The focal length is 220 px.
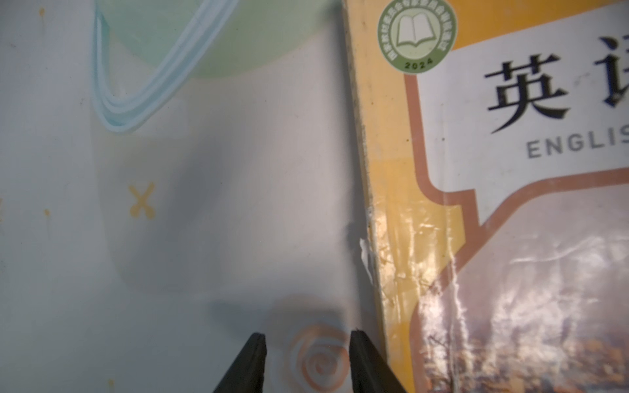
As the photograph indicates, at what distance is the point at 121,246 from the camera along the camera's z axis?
0.444ft

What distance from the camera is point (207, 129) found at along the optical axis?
0.389 ft

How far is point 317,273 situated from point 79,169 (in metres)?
0.17

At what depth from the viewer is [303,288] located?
10.6 centimetres

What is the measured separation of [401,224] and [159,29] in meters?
0.16

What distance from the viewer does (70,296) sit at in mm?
147

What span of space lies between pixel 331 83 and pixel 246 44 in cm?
4.9

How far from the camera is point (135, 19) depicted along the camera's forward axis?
12.8 cm

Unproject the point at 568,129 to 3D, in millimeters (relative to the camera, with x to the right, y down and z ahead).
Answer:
(86, -24, 73)

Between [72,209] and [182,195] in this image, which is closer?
[182,195]

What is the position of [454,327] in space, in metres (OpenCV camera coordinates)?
(0.054, 0.042, 0.081)

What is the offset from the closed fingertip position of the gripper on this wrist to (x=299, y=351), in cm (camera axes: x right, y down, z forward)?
(-0.5, 1.6, 1.2)

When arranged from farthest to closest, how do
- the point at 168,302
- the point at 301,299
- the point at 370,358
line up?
the point at 168,302 → the point at 301,299 → the point at 370,358

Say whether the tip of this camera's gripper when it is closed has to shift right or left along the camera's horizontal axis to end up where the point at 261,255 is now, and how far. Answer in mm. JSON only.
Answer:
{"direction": "left", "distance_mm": 24}

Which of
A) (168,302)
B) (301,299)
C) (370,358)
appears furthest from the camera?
(168,302)

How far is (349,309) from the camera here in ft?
0.33

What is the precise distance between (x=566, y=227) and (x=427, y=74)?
0.07m

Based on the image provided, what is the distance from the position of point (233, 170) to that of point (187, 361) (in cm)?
10.4

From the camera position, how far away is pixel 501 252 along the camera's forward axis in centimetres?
7.8

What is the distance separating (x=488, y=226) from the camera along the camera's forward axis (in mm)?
79

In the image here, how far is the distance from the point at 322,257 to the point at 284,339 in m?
0.04

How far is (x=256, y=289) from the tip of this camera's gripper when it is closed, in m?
0.03

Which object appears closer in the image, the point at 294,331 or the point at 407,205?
the point at 407,205

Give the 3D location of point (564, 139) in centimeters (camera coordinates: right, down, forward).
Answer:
(8.5, -2.1, 7.3)

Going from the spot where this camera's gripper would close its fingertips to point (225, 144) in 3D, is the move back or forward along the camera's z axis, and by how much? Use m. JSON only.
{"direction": "forward", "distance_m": 0.021}

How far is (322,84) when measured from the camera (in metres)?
0.10
